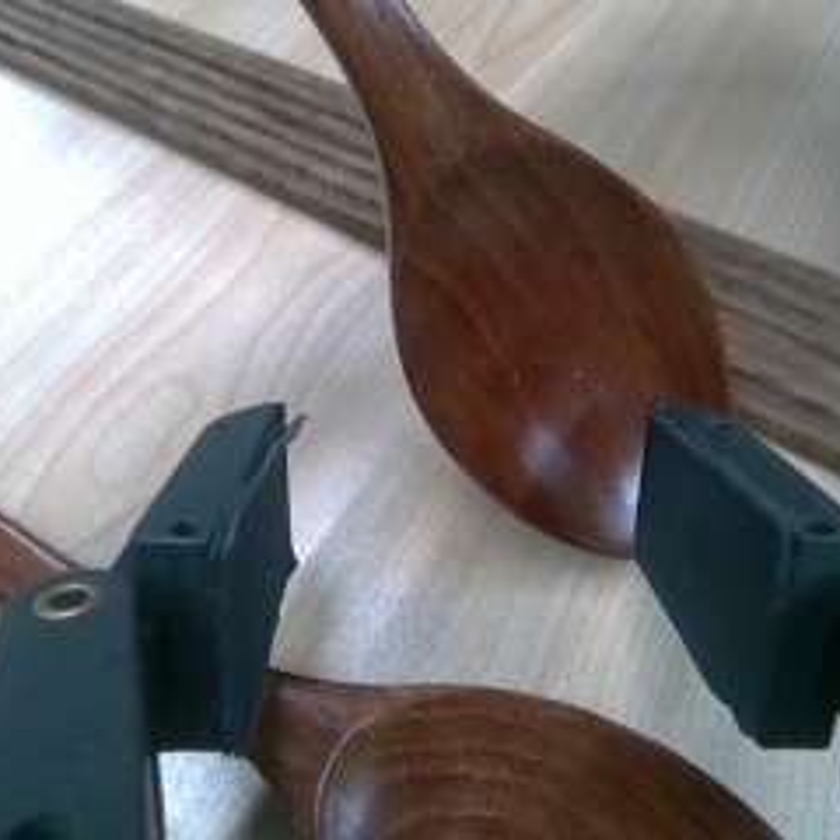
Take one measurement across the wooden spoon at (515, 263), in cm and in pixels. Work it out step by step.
Real span ≈ 3.7 cm
Endpoints: (395, 297), (668, 221)
Span in the image = √((668 − 395)² + (297 − 221)²) = 283 px
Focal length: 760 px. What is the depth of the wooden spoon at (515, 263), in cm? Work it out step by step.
Distance from the camera = focal length × real span / span in the image = 760 × 3.7 / 283 = 9.9 cm
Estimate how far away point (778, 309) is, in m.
0.147
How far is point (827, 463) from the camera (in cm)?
13.2
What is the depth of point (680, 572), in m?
0.085
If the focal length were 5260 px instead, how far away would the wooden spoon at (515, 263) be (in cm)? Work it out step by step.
Distance from the camera = focal length × real span / span in the image = 5260 × 3.7 / 283 = 68.8 cm
